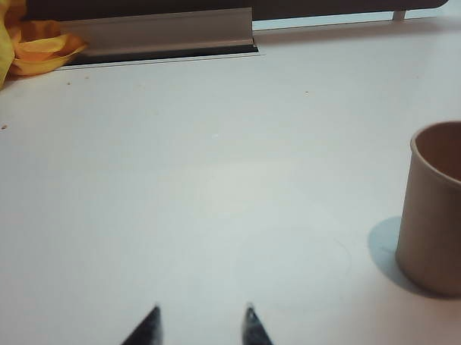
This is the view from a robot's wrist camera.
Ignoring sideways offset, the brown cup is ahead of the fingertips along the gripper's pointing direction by 0.09 m.
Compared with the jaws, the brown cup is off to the right.
